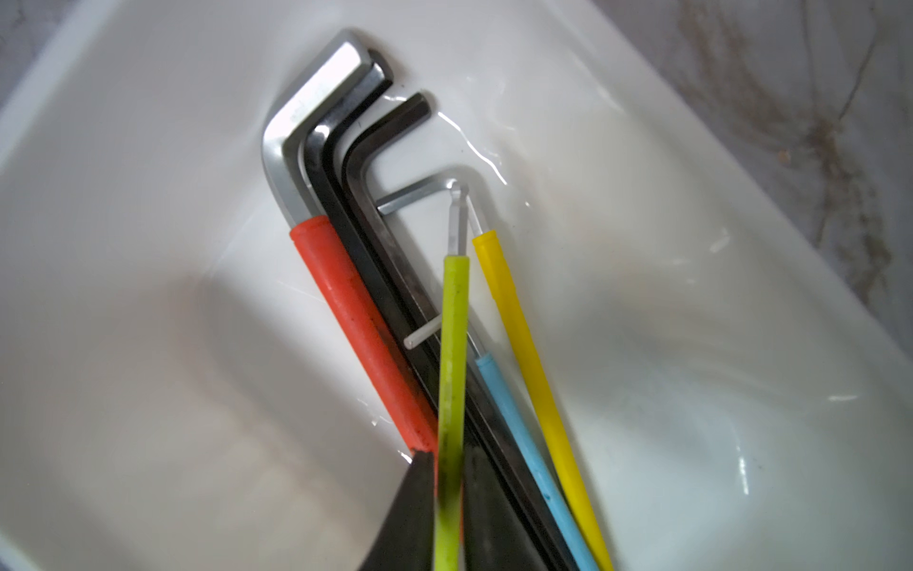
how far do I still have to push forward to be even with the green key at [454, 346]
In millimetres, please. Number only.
7

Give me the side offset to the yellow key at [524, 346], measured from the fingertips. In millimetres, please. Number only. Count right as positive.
27

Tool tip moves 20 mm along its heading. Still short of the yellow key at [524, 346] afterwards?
yes

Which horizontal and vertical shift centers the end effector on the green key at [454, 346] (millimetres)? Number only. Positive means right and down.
0, -36

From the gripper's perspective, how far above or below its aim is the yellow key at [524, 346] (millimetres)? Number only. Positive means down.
-15

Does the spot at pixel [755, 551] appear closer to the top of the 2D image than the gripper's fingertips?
no

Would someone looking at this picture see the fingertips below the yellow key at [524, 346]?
yes

